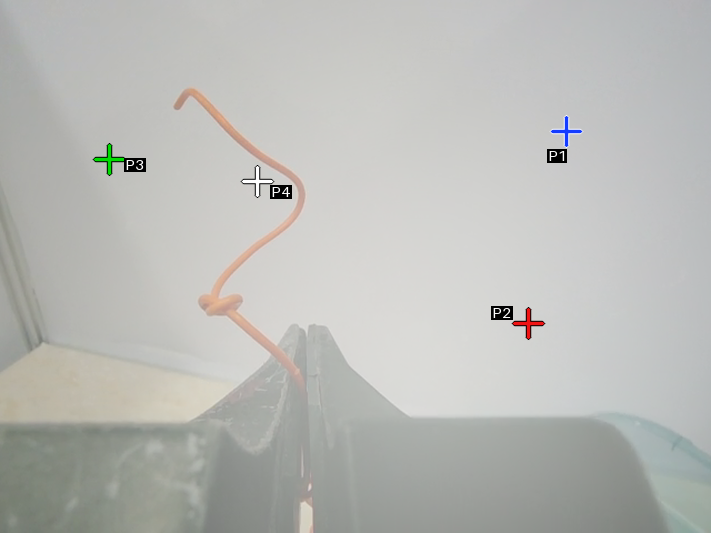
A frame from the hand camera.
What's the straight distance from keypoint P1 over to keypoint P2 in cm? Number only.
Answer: 25
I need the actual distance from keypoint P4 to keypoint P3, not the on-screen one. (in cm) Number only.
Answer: 25
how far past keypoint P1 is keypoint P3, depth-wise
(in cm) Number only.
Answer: 16
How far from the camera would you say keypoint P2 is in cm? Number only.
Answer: 64
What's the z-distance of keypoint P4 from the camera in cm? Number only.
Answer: 66
